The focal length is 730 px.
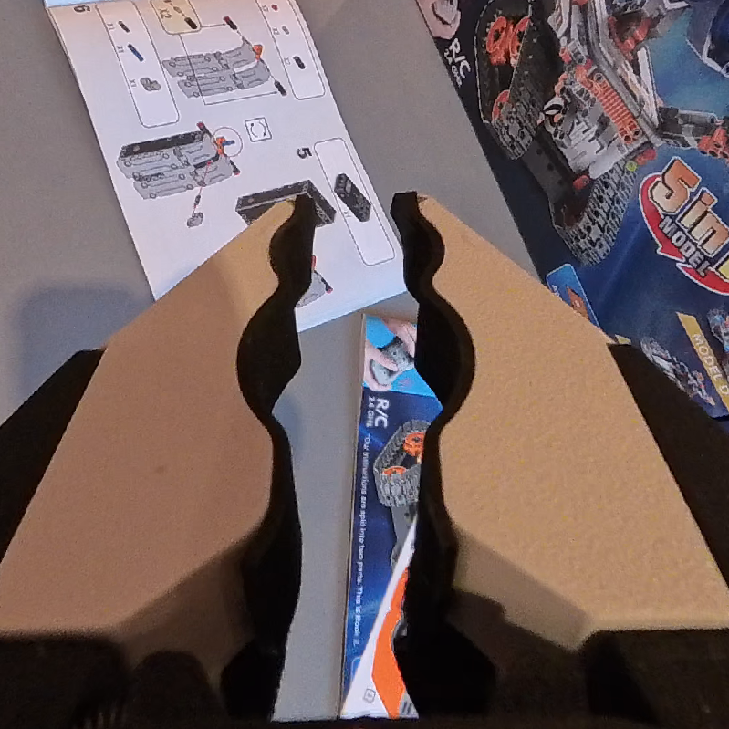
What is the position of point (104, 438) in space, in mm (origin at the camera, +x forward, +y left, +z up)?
(84, 29, -7)

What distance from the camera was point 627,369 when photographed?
0.092 m

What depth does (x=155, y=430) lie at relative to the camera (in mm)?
85

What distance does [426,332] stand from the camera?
0.107 meters

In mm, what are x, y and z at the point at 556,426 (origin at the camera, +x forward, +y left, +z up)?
(85, -22, -6)

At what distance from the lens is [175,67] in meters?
0.340

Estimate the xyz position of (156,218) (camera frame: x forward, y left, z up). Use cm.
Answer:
(32.9, 9.4, 7.0)

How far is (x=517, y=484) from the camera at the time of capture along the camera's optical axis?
0.079 m

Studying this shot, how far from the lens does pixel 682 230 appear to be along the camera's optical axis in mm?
306

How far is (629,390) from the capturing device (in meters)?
0.089

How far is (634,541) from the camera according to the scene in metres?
0.073

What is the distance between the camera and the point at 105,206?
323mm
